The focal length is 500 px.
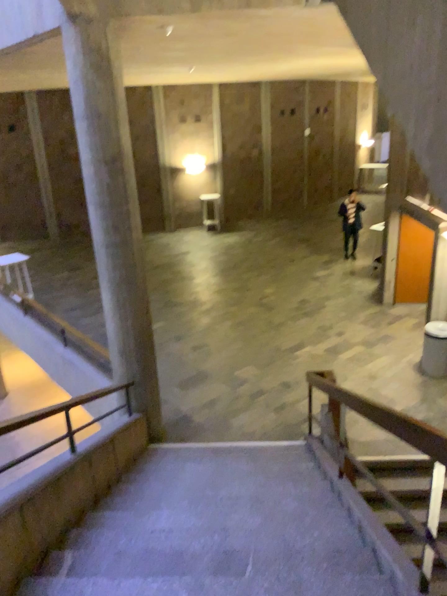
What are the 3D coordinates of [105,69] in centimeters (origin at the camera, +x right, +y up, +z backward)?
(-115, 216, -482)

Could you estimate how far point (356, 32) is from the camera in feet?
12.8

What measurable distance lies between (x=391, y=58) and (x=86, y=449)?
3333mm

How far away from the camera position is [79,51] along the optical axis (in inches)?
182

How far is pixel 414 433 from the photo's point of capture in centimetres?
225

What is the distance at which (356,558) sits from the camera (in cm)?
267

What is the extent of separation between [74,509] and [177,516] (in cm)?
71

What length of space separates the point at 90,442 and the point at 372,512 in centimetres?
209

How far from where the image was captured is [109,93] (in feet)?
16.1

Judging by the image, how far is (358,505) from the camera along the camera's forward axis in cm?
333

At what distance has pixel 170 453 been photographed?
497cm

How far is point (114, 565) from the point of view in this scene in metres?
2.67

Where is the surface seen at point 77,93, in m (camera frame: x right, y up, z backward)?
(-1.39, 1.89, -4.73)

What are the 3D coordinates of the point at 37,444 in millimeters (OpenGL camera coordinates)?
(-1179, -975, -3150)

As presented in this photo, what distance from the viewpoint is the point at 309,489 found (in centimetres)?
392

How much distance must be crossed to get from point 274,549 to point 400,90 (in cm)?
275

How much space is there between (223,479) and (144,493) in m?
0.67
